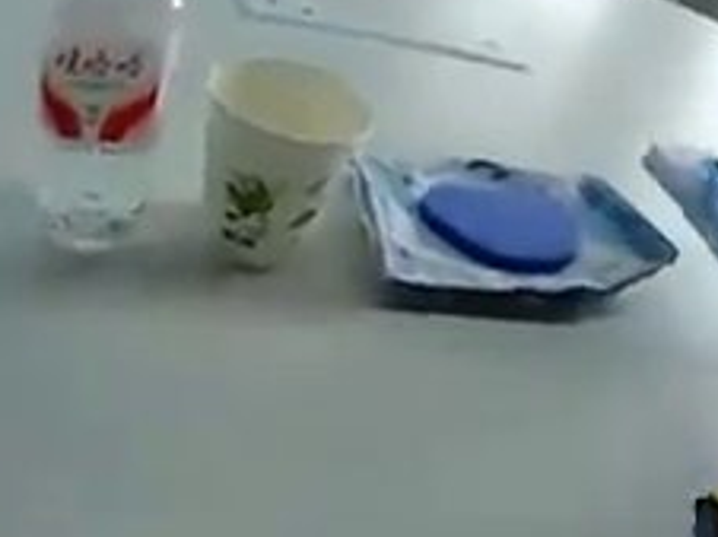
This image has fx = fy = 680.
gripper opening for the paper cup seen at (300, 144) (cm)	5.9
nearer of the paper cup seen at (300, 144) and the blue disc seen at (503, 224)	paper cup
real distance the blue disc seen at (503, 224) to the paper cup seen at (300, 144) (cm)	17.0
